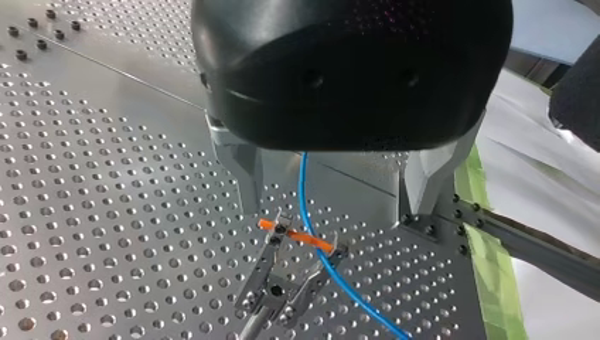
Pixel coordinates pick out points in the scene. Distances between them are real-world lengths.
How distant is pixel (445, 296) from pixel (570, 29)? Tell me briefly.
Straight-line distance, pixel (570, 29) to pixel (445, 296): 1024 mm.
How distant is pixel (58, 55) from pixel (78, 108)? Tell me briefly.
Straight-line distance, pixel (78, 108) to pixel (58, 55): 87 mm.
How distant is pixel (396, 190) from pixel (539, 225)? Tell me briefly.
Straight-line distance, pixel (539, 225) to pixel (396, 190): 227 mm.
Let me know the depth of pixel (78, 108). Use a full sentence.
The depth of pixel (78, 108) is 405 mm.
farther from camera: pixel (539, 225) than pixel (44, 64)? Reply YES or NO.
YES
